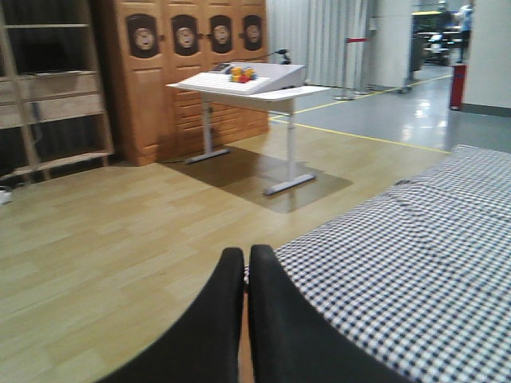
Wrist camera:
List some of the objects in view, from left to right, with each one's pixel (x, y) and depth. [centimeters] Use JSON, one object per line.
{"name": "wooden shelf", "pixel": [25, 170], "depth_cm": 292.4}
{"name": "wooden shelf", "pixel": [86, 156], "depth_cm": 320.1}
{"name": "wooden cabinet", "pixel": [150, 45], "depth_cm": 313.1}
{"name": "white keyboard", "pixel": [207, 81], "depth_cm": 290.6}
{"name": "colorful toy", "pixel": [238, 74], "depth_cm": 276.6}
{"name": "checkered tablecloth", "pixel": [417, 275], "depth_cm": 91.8}

